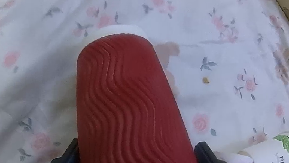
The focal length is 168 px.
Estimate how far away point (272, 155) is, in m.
0.121
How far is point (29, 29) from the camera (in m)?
0.132
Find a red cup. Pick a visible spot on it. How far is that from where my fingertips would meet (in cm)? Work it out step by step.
Where the fingertips would meet: pixel (139, 142), depth ≈ 13.1 cm
Red cup: pixel (136, 139), depth ≈ 8.2 cm
Ahead = object depth - fingertip depth = 8.2 - 13.1 = -4.9 cm
Right of the fingertips ≈ -0.1 cm
Down from the fingertips ≈ -1.5 cm
Total distance = sqrt(ahead^2 + right^2 + down^2) = sqrt((-4.9)^2 + (-0.1)^2 + (-1.5)^2) = 5.1 cm
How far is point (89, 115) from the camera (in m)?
0.096
